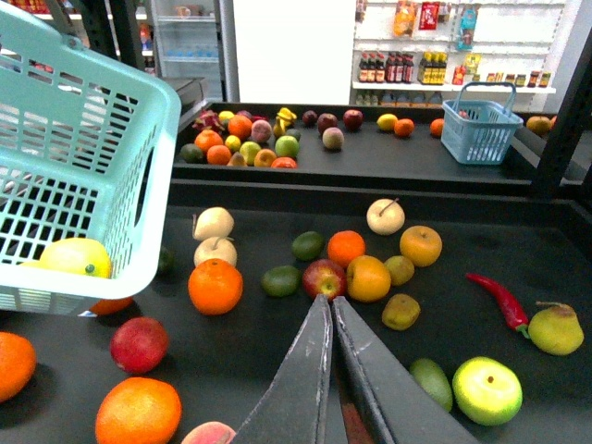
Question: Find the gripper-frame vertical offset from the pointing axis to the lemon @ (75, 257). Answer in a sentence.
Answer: The up/down move of the end effector in its own frame that lines it up with the lemon @ (75, 257) is 14.8 centimetres down.

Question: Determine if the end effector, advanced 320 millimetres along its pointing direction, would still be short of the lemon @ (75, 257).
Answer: No.

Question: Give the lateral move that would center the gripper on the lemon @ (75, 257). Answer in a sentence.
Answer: The side-to-side move that centers the gripper on the lemon @ (75, 257) is 23.7 centimetres left.

